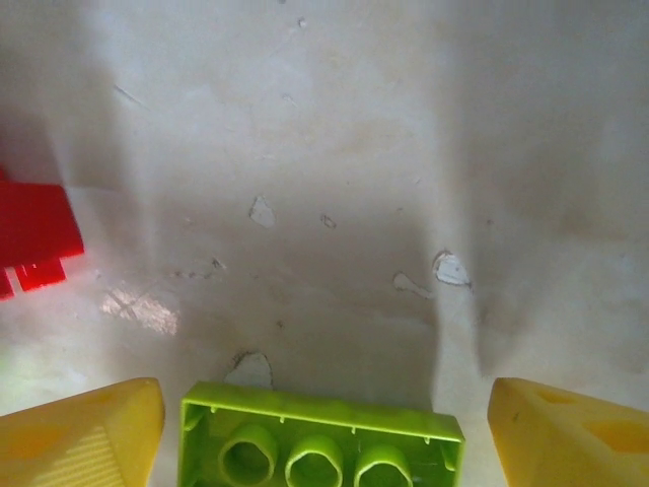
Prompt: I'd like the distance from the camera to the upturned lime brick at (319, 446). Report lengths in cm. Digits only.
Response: 9.1

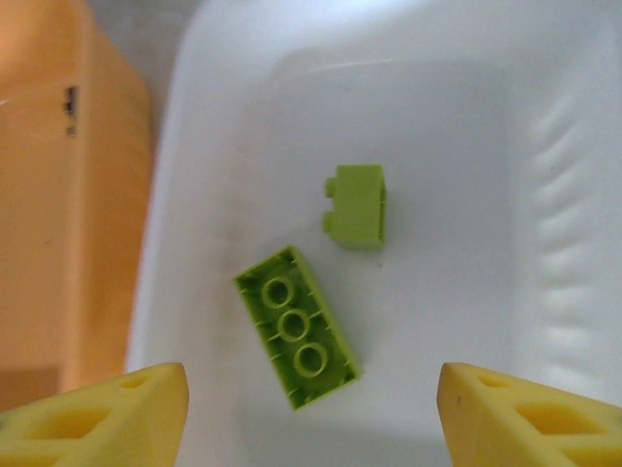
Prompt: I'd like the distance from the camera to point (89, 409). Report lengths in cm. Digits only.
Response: 6.9

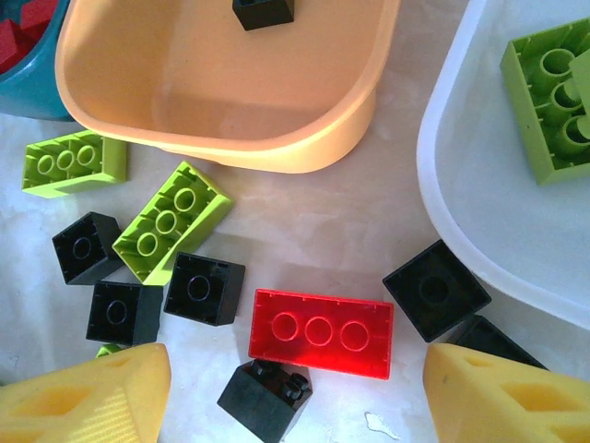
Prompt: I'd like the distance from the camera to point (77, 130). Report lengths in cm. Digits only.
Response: 25.6

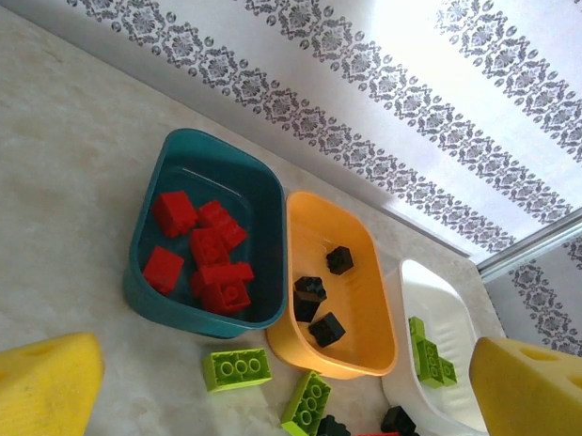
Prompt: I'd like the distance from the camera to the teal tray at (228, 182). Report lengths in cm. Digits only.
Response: 51.2

